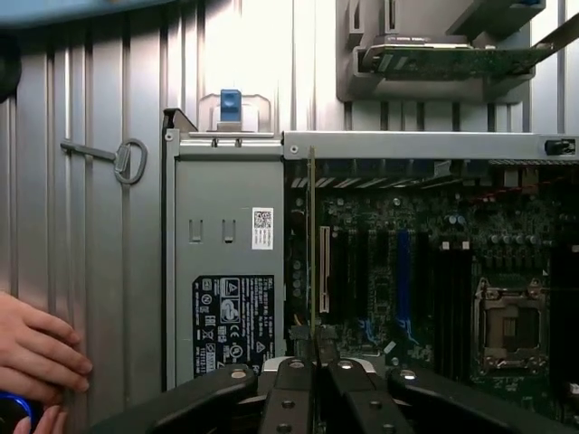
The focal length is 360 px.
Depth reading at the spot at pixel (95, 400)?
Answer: 383 millimetres
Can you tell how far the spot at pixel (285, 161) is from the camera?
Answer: 220 millimetres
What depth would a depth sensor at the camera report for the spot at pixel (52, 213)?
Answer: 378 millimetres
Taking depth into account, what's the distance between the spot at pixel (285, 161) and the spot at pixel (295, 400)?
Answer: 156 millimetres
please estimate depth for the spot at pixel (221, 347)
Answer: 218 millimetres
